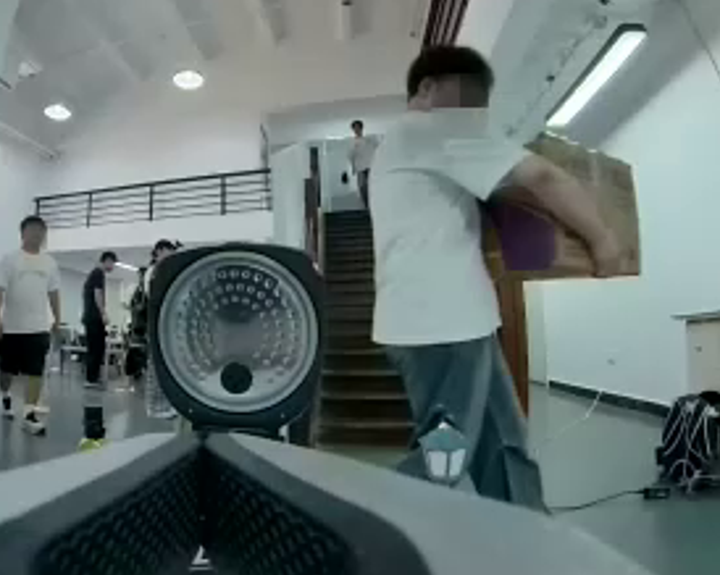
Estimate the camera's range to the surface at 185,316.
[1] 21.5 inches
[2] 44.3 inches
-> 1
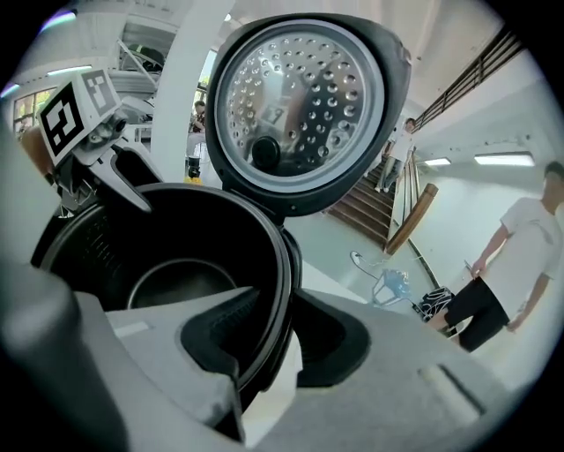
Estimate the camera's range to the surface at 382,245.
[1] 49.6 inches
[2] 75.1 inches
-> 2
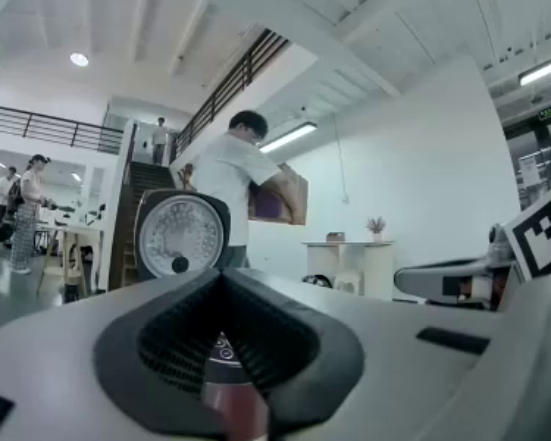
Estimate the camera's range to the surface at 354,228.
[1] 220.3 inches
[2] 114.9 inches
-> 2
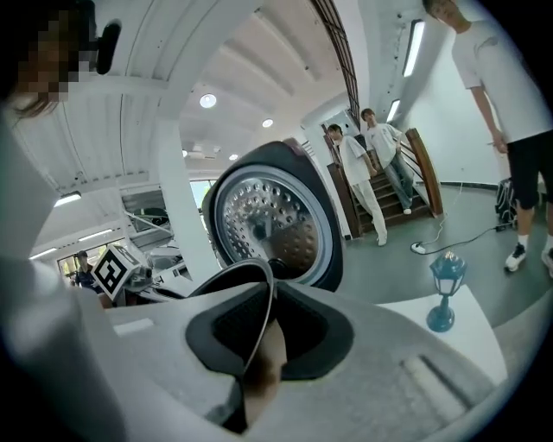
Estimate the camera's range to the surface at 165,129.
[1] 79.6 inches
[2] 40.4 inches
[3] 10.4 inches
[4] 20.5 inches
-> 2
